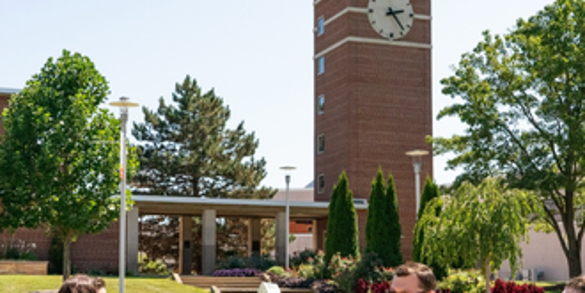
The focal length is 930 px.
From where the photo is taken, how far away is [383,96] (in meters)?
47.7

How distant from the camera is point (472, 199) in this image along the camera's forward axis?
27396 mm

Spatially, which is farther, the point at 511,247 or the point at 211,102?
the point at 211,102

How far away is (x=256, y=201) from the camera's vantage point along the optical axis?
41548 millimetres

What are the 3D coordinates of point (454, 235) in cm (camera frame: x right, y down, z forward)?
(474, 259, 2712)

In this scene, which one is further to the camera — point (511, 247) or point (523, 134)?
point (523, 134)

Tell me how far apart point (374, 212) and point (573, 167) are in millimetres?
8016

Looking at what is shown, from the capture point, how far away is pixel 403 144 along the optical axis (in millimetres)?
47982

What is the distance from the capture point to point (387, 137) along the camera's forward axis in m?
47.5

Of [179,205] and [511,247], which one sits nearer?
[511,247]

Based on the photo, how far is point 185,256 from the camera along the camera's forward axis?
49457mm

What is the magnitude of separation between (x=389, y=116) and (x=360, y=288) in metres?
17.3

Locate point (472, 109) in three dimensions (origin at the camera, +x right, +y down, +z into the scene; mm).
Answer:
(7194, -1488, 37101)

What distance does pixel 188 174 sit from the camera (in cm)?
5782

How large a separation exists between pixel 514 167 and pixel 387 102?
39.5 feet

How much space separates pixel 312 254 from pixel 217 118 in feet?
64.1

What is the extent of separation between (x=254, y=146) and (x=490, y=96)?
2516cm

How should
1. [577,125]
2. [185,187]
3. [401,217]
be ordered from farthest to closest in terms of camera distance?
[185,187] > [401,217] > [577,125]

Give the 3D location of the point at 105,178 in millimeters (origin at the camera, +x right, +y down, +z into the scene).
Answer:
(-5228, 894, 26265)

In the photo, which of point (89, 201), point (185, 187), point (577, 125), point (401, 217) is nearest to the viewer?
point (89, 201)

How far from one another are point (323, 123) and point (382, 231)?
14.7 meters

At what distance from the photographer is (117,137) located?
2705cm

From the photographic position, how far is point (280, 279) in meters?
35.2
